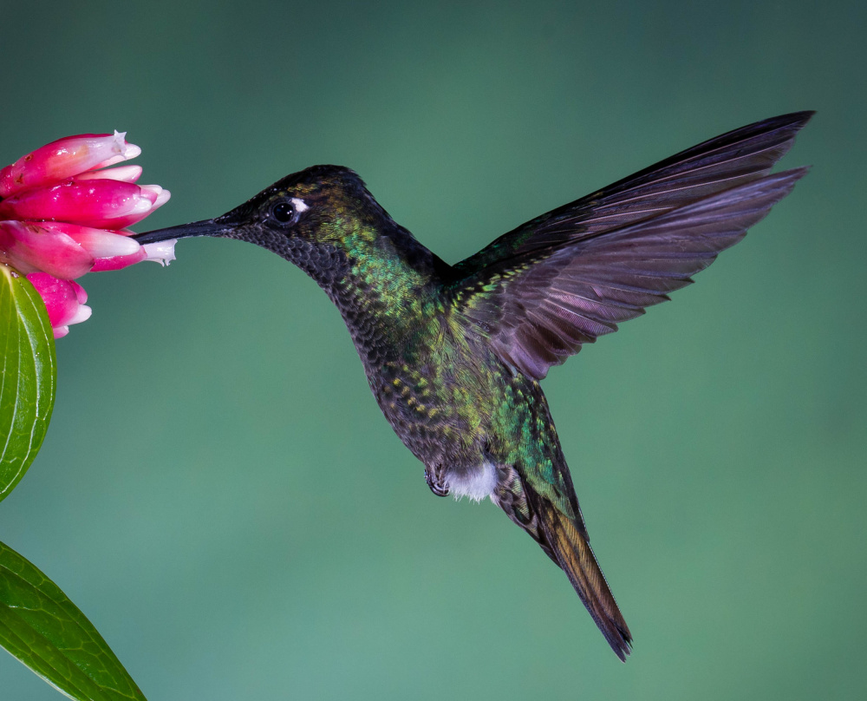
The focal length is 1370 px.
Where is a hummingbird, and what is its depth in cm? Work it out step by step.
Location: (510, 315)
Edges: (140, 242), (806, 169)
Span in pixels = sqrt((806 - 140)^2 + (242 - 169)^2) = 670 px
Actual span: about 11.5 cm
Distance from the camera = focal length * actual span / span in pixels = 1370 * 11.5 / 670 = 23.5 cm
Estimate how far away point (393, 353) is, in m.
0.23
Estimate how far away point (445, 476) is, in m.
0.25
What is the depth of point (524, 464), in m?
0.26
